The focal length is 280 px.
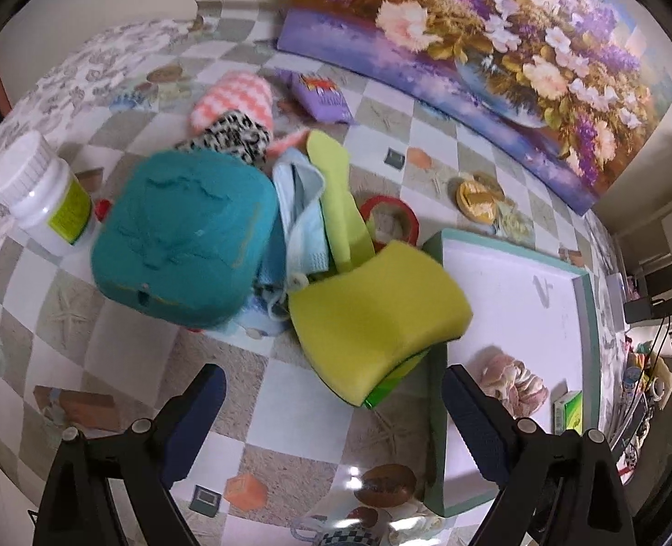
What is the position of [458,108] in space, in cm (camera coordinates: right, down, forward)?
(17.1, -23.2, 31.8)

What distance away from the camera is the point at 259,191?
0.120 metres

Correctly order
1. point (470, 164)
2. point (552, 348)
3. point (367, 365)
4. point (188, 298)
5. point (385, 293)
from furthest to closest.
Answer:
1. point (470, 164)
2. point (552, 348)
3. point (385, 293)
4. point (367, 365)
5. point (188, 298)

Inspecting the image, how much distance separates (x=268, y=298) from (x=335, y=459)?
4.83 inches

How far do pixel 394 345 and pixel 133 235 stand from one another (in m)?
0.133

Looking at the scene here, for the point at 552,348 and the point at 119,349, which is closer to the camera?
the point at 119,349

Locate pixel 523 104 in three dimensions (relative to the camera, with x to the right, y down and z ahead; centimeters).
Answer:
(26.5, -24.4, 28.0)

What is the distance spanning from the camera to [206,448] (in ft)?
0.473

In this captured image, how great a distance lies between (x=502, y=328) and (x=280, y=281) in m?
0.212

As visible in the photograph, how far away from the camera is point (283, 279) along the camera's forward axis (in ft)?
0.503

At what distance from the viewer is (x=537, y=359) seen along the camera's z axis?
0.237m

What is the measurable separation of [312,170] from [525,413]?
0.830 ft

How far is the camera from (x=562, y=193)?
1.179 ft

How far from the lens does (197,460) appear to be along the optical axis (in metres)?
0.139

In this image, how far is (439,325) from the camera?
5.64 inches

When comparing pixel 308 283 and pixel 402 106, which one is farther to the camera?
pixel 402 106

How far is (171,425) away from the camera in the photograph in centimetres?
6.4

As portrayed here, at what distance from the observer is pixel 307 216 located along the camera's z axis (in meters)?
0.156

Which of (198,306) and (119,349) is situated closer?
(198,306)

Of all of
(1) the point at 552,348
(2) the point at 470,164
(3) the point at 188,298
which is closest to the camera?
(3) the point at 188,298

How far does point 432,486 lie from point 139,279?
229 millimetres

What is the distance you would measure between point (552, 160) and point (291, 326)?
458 mm

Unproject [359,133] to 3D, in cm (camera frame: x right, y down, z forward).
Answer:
(2.4, -14.5, 26.6)
